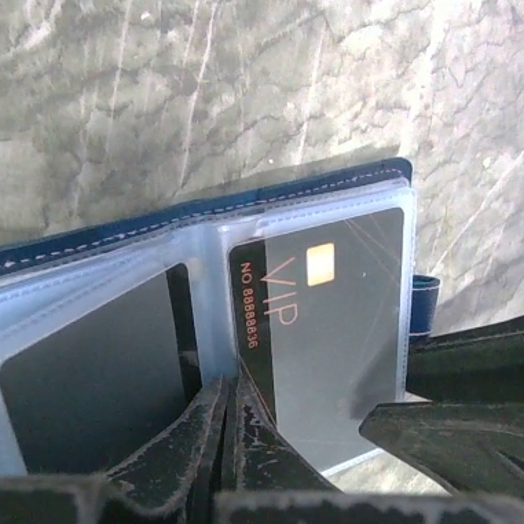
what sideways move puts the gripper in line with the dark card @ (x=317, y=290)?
Right 0.6 in.
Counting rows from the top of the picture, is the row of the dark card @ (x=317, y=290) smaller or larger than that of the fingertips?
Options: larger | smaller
smaller
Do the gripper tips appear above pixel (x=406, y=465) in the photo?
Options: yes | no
yes
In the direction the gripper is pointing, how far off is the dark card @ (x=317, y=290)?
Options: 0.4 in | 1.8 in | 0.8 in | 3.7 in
0.8 in
